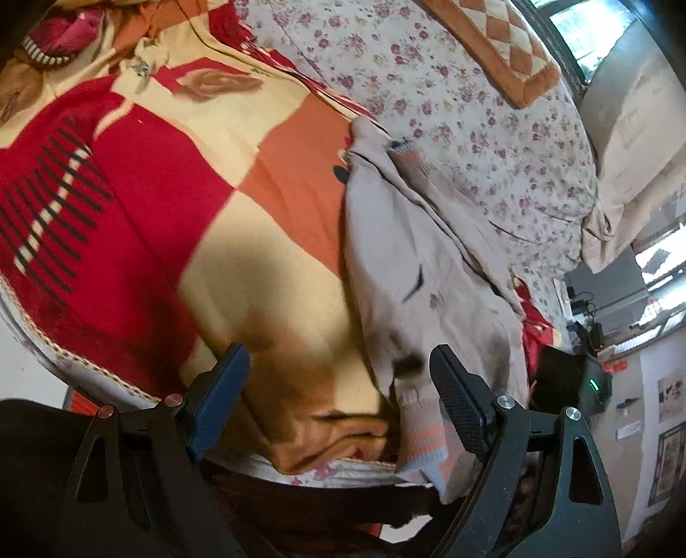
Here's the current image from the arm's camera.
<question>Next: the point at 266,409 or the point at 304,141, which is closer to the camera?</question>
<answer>Pretty sure it's the point at 266,409.</answer>
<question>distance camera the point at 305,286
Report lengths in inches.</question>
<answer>Approximately 7.5 inches.</answer>
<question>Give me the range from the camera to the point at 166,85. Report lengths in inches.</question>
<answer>The camera is 6.7 inches from the point at 166,85.</answer>
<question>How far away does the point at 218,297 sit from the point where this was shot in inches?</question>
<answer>It's roughly 5.7 inches from the lens.</answer>
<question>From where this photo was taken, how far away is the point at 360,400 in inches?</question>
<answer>I'd estimate 7.0 inches.</answer>
